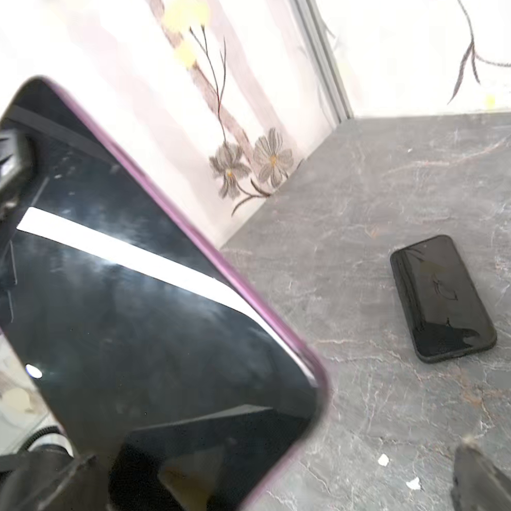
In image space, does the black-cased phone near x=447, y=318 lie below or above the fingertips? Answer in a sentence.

The black-cased phone near x=447, y=318 appears above the fingertips in the image.

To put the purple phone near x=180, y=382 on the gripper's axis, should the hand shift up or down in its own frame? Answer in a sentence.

To aim directly at the purple phone near x=180, y=382, the end effector must shift, in its own frame, up.

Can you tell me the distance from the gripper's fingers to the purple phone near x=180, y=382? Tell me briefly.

Approximately 34 mm.

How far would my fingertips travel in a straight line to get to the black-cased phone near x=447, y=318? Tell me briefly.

roughly 319 mm

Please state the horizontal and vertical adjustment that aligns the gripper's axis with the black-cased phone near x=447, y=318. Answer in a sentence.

Move 179 mm to the right and 114 mm down.

